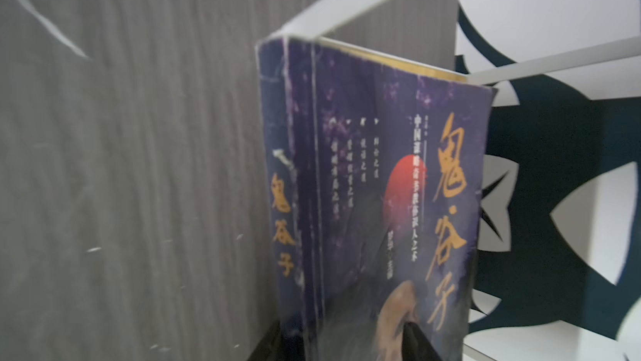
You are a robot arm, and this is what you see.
Along the viewing direction, how far away is the navy book?

9.4 cm

Which way should the end effector shift to line up with the navy book, left or right?

Right

